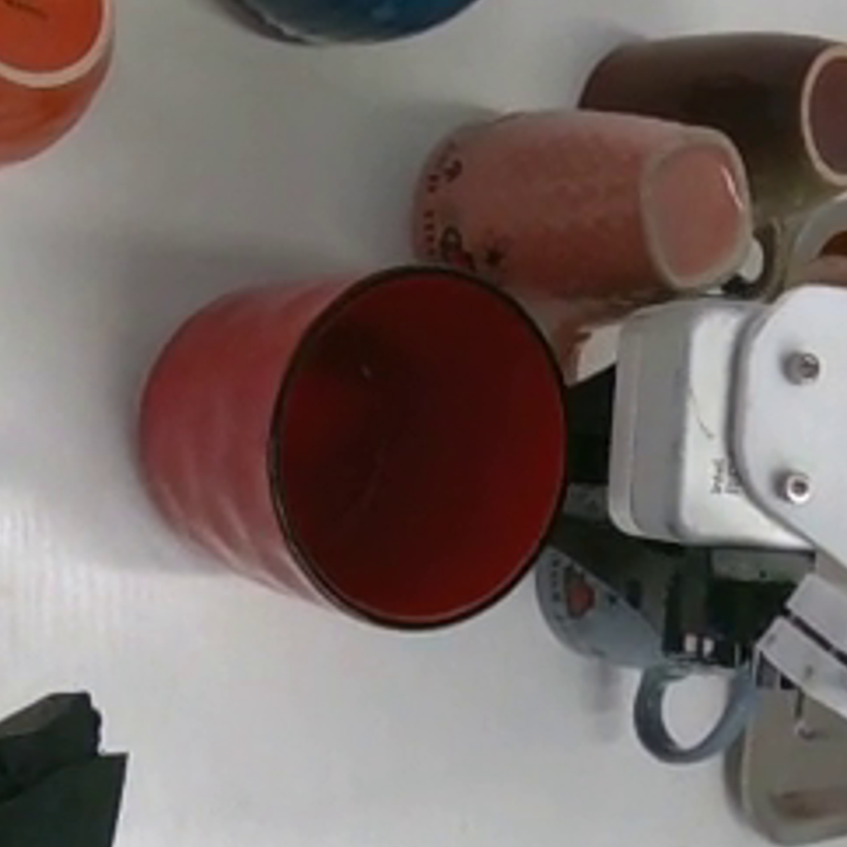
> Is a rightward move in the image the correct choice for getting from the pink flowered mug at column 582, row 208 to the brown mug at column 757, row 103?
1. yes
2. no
1
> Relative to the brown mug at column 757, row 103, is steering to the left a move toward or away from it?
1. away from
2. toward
1
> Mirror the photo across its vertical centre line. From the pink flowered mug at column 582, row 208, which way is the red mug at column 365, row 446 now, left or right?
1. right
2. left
1
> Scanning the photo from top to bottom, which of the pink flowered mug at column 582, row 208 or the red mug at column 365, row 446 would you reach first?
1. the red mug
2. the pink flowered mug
2
